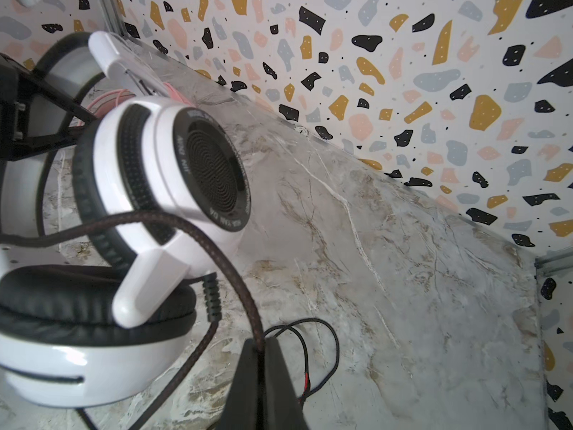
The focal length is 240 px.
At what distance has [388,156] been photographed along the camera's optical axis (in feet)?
1.937

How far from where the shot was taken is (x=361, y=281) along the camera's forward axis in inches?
18.19

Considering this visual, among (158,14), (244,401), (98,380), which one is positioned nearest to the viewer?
(244,401)

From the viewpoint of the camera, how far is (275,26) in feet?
1.582

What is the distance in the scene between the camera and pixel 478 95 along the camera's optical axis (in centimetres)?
44.2

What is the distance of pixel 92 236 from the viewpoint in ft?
0.326

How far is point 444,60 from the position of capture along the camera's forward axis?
0.424 m

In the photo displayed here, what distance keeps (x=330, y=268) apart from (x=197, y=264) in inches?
14.45

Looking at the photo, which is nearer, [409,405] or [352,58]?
[409,405]

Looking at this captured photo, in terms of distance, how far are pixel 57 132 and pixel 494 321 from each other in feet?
2.292

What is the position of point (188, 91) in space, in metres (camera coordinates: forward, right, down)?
(0.572, -0.245, -0.286)

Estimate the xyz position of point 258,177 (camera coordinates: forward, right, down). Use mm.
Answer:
(509, -63, -75)

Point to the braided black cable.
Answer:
(235, 275)

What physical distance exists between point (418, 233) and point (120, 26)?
2.962 ft

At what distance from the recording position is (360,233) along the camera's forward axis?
1.669ft

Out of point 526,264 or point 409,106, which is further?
point 526,264

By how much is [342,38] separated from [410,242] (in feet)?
1.296

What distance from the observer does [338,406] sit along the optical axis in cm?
36.6
